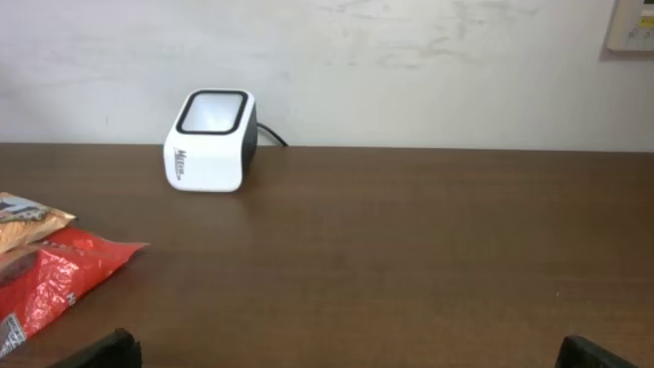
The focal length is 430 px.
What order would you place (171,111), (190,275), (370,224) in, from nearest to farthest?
(190,275) → (370,224) → (171,111)

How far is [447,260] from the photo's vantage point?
0.39 meters

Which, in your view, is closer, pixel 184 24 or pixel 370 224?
pixel 370 224

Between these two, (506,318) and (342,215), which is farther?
(342,215)

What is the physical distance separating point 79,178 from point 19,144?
0.18 metres

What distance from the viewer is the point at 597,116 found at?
0.59 m

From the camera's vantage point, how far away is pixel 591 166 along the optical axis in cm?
57.1

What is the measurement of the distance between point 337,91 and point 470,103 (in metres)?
0.19

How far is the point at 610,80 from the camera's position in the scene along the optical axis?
1.877ft

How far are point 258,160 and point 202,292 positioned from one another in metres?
0.26

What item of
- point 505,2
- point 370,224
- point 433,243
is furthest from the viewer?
point 505,2

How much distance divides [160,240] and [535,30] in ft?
1.69

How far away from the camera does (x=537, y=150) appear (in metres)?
0.62

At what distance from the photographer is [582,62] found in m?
0.56

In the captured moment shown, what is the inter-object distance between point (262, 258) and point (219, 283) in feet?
0.15

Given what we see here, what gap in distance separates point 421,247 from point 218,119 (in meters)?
0.28

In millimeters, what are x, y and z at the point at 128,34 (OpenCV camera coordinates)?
(-260, -197, 584)

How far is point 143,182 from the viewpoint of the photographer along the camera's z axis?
21.25 inches

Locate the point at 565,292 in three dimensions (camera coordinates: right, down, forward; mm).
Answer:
(200, 91, 351)

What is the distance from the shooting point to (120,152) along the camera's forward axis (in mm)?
620

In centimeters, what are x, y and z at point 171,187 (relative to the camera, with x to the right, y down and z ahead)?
(-18.6, 0.4, 52.8)

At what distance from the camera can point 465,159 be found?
0.59 m

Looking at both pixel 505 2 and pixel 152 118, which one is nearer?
pixel 505 2
